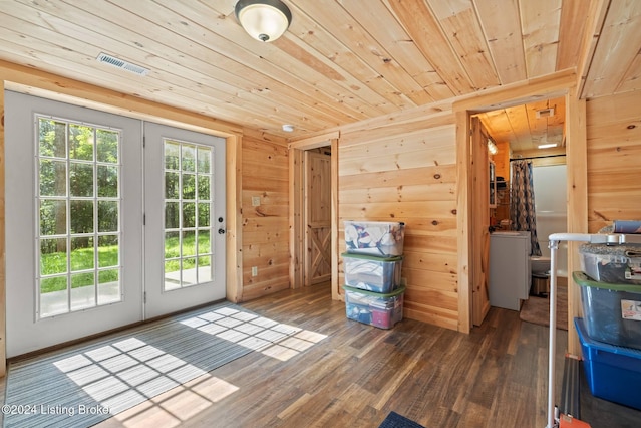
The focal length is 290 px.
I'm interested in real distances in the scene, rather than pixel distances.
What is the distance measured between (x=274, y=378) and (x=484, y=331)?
6.72ft

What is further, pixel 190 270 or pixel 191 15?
pixel 190 270

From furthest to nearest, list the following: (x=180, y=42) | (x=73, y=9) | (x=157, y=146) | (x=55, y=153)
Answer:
1. (x=157, y=146)
2. (x=55, y=153)
3. (x=180, y=42)
4. (x=73, y=9)

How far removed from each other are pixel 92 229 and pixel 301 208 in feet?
8.23

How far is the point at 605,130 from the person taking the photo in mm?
2124

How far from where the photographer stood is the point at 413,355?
7.66ft

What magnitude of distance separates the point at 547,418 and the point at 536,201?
465cm

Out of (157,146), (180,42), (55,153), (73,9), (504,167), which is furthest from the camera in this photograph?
(504,167)

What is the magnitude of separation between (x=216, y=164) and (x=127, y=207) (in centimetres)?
112

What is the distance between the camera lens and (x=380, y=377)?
6.67 ft

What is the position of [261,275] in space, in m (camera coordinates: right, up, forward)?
(-0.81, -0.85, 3.96)

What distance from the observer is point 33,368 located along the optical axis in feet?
7.02

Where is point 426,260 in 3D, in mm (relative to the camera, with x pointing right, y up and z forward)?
(1103, -483, 2992)

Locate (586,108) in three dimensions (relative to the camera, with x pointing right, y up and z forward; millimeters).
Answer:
(2001, 797, 2172)

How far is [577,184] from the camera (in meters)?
2.19

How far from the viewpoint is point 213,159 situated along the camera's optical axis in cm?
359

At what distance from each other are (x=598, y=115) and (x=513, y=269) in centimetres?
185

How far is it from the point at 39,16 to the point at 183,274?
248 centimetres

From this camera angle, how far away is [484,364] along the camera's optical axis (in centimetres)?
219

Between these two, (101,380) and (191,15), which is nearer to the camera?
(191,15)

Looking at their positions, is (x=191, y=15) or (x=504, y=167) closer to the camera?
(x=191, y=15)

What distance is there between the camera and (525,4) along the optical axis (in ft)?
4.84

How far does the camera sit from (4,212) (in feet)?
6.77
